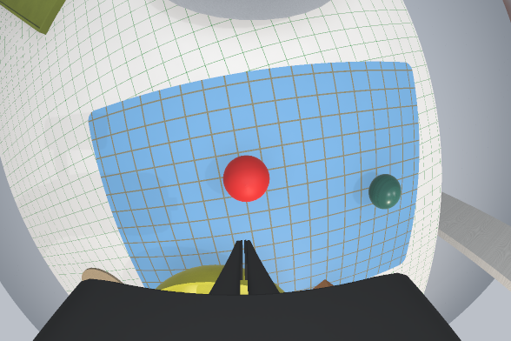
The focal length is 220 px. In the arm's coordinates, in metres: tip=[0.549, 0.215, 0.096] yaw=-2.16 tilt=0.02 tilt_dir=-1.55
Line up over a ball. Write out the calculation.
Ball: pixel (246, 178)
Where the gripper would land: (241, 198)
Error right in the picture ≈ 0.004 m
Error up in the picture ≈ 0.019 m
Picture right, in the arm's axes = (cos(yaw), sin(yaw)) = (cos(-2.16), sin(-2.16)) = (-0.556, -0.831)
Picture up, in the arm's axes = (-sin(yaw), cos(yaw)) = (0.831, -0.556)
Move = error right × picture right + error up × picture up = 0.004 × (-0.556, -0.831) + 0.019 × (0.831, -0.556) = (0.014, -0.014) m
New position = tip + move = (0.549, 0.215) + (0.014, -0.014) = (0.563, 0.201) m
Length of the move = √(0.014² + (-0.014)²) = 0.01980 m
Lined up to begin with (within 0.02 m)? 0.01980 < 0.02, so yes
